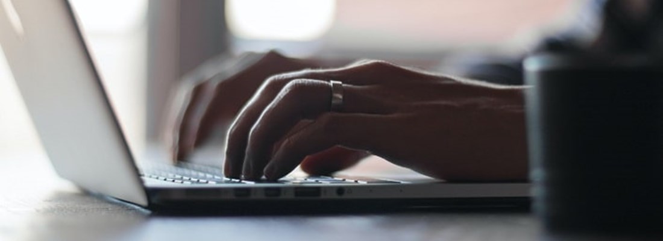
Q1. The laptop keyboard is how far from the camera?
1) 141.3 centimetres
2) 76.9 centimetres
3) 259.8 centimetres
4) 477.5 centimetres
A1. 2

